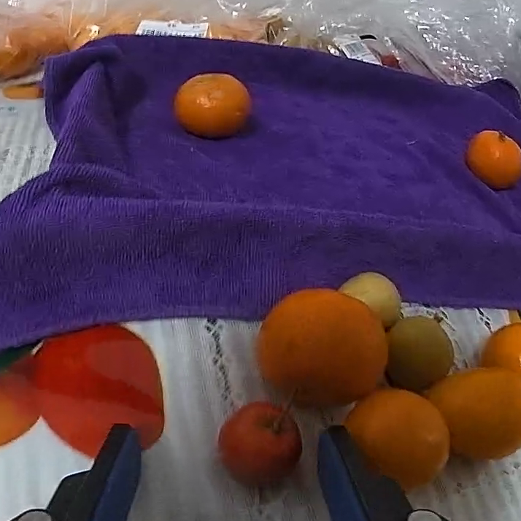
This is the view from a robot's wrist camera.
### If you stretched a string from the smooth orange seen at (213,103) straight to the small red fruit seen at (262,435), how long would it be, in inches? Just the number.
7.0

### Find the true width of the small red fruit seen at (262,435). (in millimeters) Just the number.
23

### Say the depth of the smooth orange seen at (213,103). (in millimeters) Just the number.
217

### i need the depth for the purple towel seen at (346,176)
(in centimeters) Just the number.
23.2

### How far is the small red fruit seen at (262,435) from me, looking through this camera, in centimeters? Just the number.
11.8

